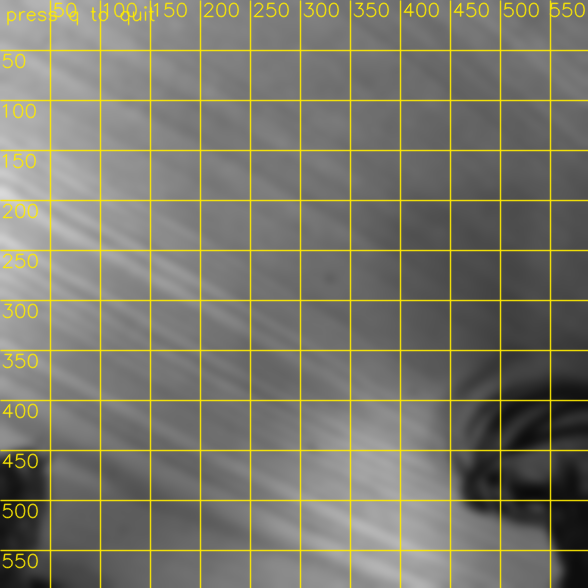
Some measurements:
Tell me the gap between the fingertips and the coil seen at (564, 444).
0.248 metres
